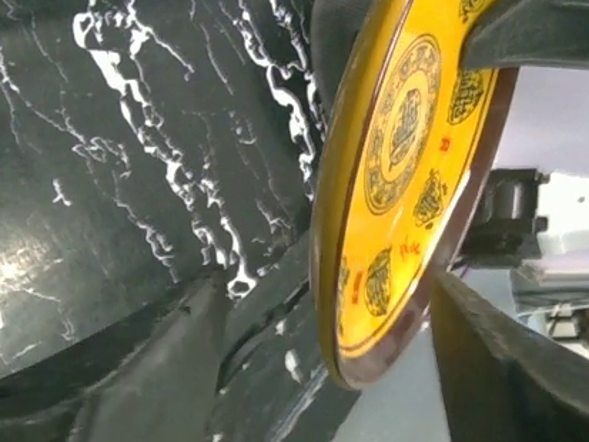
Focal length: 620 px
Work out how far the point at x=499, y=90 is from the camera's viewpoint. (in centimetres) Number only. 23.3
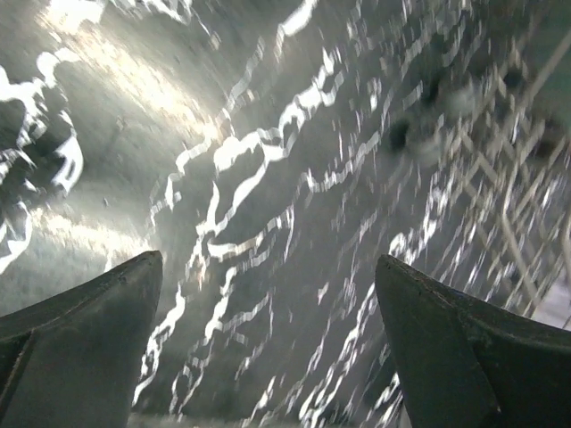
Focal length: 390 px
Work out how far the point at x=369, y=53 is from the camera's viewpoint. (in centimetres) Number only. 28.3
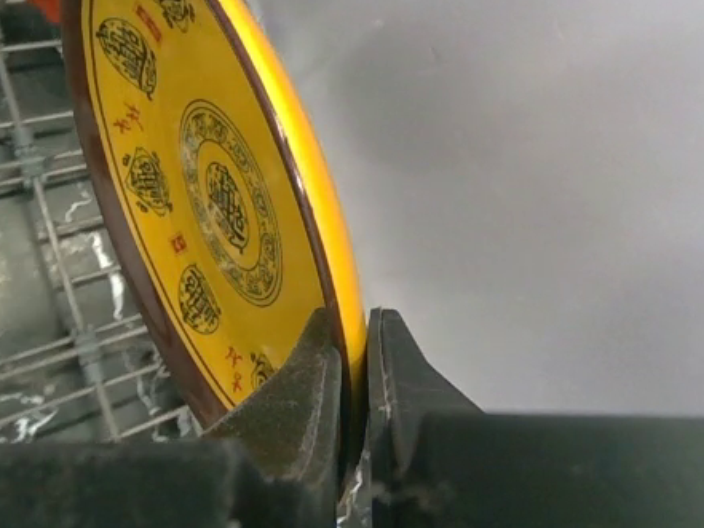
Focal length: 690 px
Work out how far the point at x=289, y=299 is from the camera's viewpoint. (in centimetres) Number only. 16.8
